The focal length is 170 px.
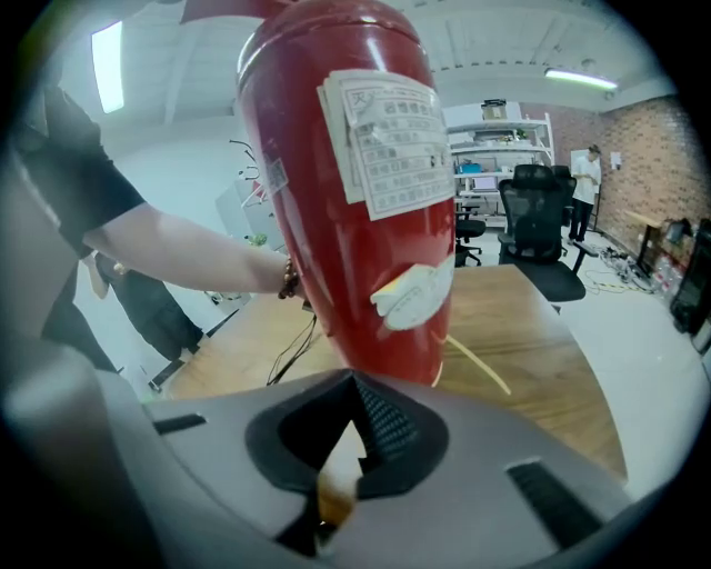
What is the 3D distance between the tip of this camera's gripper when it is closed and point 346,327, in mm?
23

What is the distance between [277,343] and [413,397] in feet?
1.368

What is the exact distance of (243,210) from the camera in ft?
4.610

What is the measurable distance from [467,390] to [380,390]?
0.229m

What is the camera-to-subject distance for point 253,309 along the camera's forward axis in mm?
594

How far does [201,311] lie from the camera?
1636 mm

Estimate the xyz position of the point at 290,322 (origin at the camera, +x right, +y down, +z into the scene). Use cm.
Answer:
(-18.6, 11.9, 46.5)

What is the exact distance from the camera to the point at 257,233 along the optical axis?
1.553 m

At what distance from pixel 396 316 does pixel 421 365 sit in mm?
81

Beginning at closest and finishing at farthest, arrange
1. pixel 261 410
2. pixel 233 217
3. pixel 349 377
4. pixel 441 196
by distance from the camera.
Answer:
pixel 261 410 → pixel 441 196 → pixel 349 377 → pixel 233 217

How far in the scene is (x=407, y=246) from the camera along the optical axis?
7.6cm

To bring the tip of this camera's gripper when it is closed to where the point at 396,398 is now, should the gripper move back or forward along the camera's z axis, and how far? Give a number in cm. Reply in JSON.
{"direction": "back", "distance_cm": 3.7}

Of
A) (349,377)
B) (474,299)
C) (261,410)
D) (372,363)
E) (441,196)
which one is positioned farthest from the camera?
(474,299)

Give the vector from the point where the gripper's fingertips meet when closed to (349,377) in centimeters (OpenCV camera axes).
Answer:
(0.4, 0.5, -1.2)

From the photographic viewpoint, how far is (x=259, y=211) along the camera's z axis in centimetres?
153.1

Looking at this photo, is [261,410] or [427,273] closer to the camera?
[261,410]

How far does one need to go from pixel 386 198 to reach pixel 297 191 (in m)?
0.041

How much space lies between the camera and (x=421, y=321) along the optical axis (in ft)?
0.341

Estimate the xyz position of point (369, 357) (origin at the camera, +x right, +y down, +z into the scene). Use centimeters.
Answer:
(1.2, 5.7, 12.0)

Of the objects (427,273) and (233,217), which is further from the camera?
(233,217)

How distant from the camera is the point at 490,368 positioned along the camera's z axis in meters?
0.212

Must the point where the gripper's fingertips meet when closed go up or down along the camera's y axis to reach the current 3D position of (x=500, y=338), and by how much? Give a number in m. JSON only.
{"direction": "down", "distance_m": 0.053}

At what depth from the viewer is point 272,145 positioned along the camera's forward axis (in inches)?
2.41

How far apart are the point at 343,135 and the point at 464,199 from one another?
2926 millimetres

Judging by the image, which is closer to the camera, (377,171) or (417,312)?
(377,171)

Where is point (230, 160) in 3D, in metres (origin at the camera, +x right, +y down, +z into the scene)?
(-1.598, -1.576, 1.584)

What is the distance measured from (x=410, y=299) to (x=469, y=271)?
489mm
